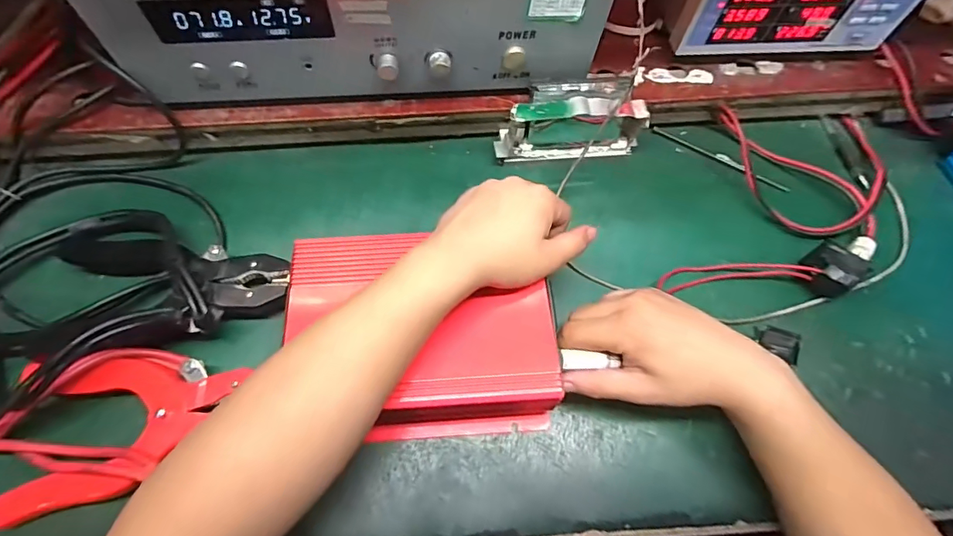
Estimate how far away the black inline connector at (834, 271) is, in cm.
43.0
